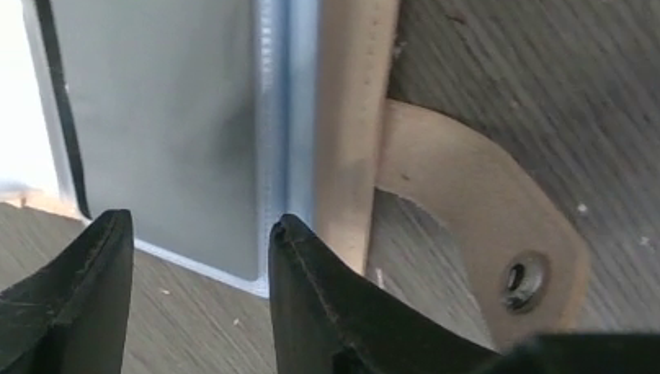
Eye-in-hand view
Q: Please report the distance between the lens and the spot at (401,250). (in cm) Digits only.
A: 16.3
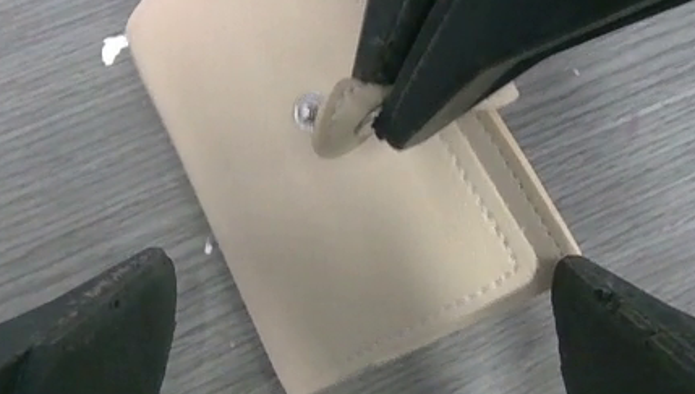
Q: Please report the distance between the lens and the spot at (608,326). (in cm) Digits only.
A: 11.4
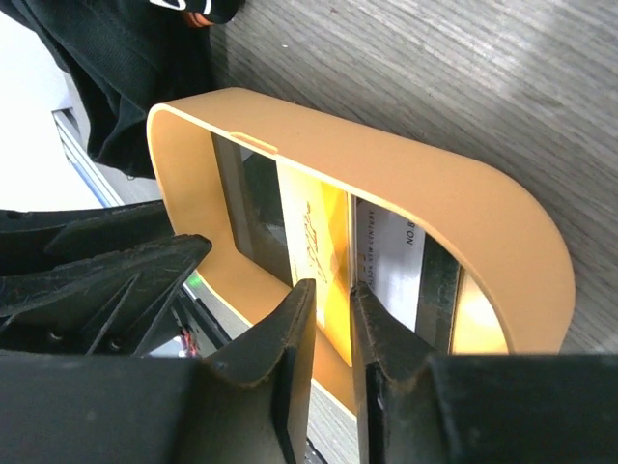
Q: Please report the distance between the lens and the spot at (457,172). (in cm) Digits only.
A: 11.1
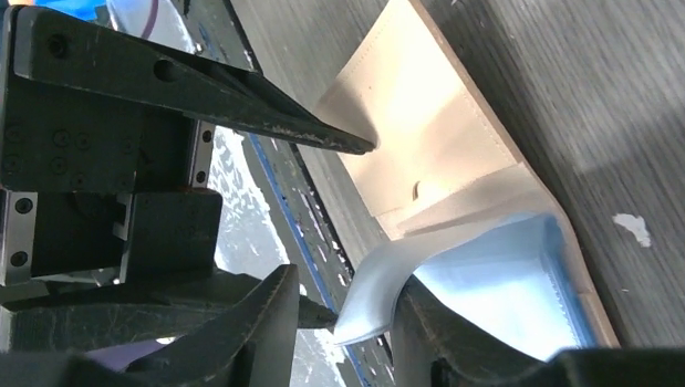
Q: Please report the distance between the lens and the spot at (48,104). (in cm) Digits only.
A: 16.1
